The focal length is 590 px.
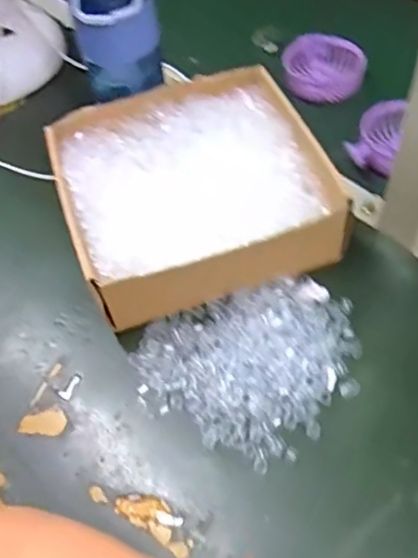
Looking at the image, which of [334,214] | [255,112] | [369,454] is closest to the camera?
[369,454]

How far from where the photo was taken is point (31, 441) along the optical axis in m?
0.425

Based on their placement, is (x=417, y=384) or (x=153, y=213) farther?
(x=153, y=213)

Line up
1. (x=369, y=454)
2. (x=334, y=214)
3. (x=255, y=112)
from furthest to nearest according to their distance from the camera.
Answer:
(x=255, y=112)
(x=334, y=214)
(x=369, y=454)

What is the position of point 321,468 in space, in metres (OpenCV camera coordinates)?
(0.077, 0.130, 0.398)

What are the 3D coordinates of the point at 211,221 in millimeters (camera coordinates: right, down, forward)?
(2, -46, 475)

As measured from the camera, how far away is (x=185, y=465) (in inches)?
15.97

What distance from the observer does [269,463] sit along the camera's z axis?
40.0 cm

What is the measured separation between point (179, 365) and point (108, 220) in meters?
0.133

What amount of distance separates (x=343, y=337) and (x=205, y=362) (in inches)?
4.23

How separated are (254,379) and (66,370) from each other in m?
0.148

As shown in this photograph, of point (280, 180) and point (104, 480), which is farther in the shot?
point (280, 180)

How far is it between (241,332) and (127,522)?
157 mm

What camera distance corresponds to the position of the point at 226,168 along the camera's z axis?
0.505 meters

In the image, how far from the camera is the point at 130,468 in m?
0.408

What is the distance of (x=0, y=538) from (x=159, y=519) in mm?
104

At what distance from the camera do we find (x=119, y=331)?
1.547 feet

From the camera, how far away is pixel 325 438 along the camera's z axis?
409 millimetres

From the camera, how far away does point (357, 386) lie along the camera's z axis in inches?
16.82

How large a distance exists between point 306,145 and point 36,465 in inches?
12.98

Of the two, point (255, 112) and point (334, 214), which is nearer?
point (334, 214)

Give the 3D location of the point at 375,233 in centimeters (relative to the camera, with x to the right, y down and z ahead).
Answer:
(14.6, -3.9, 51.5)

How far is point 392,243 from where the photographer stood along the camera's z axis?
504 millimetres
